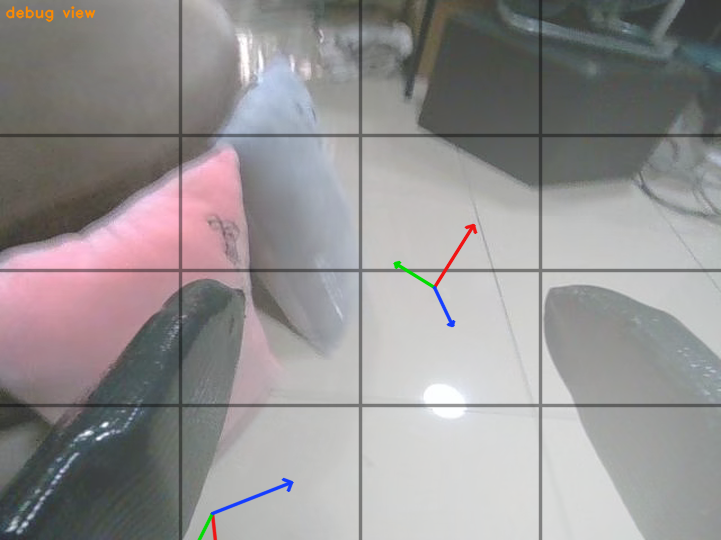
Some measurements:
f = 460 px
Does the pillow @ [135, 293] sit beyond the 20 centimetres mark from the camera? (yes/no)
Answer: yes
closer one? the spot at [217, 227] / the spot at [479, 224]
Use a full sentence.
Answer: Between the spot at [217, 227] and the spot at [479, 224], the one closer to the camera is the spot at [217, 227].
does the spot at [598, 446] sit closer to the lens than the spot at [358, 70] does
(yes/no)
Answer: yes
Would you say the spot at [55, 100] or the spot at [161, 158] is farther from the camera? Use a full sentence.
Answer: For the spot at [55, 100] versus the spot at [161, 158], the deeper object is the spot at [161, 158].
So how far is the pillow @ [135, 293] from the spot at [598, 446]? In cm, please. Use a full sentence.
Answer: The vector from the pillow @ [135, 293] to the spot at [598, 446] has a length of 36.3 centimetres.
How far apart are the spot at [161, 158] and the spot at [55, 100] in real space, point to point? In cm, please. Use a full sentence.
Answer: The distance of the spot at [161, 158] from the spot at [55, 100] is about 10.3 centimetres.
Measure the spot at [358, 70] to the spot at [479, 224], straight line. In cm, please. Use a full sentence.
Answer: The distance of the spot at [358, 70] from the spot at [479, 224] is about 72.4 centimetres.
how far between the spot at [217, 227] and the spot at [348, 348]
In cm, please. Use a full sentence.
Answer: From the spot at [217, 227] to the spot at [348, 348] it is 36.3 centimetres.
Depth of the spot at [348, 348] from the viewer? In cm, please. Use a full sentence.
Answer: The spot at [348, 348] lies at roughly 72.8 centimetres from the camera.
